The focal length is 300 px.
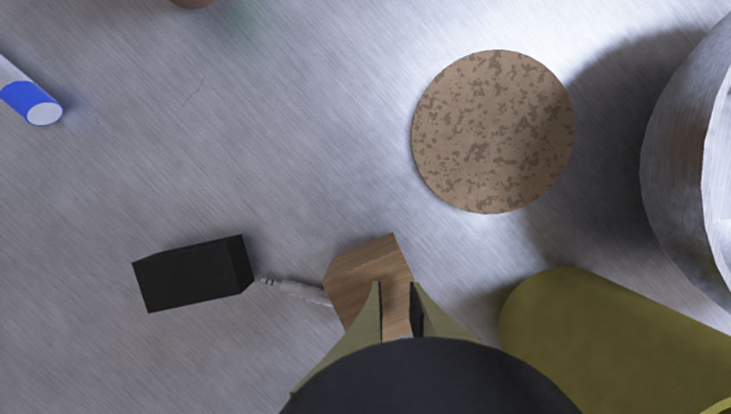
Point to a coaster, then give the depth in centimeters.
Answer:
[492, 132], 17.1 centimeters

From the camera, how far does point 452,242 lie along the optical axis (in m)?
0.184

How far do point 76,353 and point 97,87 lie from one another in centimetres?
17.4

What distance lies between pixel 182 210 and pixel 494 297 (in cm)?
20.4

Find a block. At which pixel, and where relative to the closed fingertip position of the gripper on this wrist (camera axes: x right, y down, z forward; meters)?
(194, 273), offset (-0.110, -0.004, 0.035)

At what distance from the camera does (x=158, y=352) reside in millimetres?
197

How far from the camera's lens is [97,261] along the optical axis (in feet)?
0.625

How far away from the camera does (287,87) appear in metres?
0.175

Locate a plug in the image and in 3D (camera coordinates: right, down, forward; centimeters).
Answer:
[300,291], at (-4.0, 5.1, 18.1)

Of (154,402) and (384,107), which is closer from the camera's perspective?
(384,107)

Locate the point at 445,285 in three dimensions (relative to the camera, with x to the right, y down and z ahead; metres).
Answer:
(0.050, 0.049, 0.187)

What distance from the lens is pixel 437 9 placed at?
6.60 inches

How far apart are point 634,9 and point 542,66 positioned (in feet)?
0.196

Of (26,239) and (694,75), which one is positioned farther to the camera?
(26,239)

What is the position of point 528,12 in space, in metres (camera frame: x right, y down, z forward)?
(0.092, -0.110, 0.167)

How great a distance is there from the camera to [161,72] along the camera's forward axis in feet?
0.575

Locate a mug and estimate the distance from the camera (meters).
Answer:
(615, 346), 0.116 meters

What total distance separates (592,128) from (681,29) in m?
0.070

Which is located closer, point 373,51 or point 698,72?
point 698,72

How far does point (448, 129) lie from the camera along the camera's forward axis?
0.563 ft

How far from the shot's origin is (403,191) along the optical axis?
18.1 centimetres

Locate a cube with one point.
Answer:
[357,284]
